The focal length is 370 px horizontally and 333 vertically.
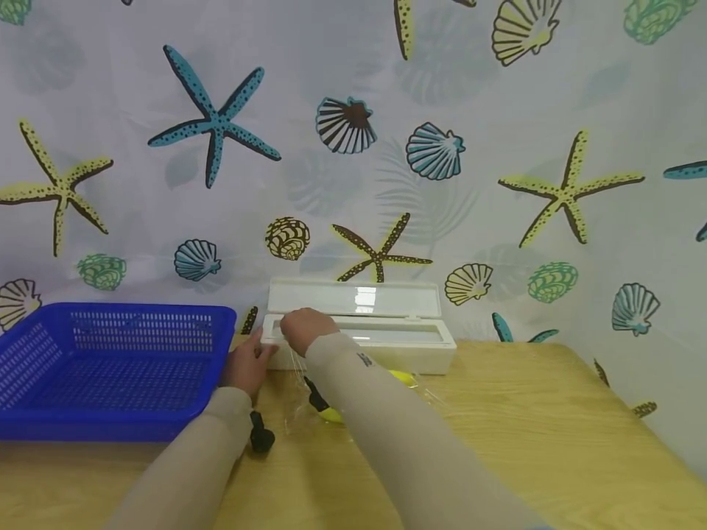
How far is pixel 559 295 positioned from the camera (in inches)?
29.43

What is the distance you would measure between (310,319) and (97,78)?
0.490 m

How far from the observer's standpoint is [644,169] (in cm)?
61.6

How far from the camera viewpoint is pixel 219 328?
607mm

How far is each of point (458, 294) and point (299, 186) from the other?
1.318 feet

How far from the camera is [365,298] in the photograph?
6.885 feet

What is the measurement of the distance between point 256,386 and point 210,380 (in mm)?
82

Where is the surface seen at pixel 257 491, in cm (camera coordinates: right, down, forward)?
(-12.6, 32.9, 47.4)

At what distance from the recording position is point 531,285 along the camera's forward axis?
74.6 cm

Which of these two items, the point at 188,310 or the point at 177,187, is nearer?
the point at 177,187

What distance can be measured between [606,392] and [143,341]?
2.711 feet

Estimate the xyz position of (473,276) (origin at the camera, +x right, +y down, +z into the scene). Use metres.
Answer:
(0.234, 0.025, 0.750)

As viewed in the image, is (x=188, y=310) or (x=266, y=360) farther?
(x=188, y=310)

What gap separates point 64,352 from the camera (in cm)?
61.5

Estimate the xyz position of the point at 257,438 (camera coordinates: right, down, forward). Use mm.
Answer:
(-131, 263, 497)

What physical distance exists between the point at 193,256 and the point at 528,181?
0.594 meters

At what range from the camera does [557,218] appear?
0.672 m

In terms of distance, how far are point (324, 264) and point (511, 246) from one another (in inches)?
13.68

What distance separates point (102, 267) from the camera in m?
0.644

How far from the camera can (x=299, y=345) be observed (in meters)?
0.523
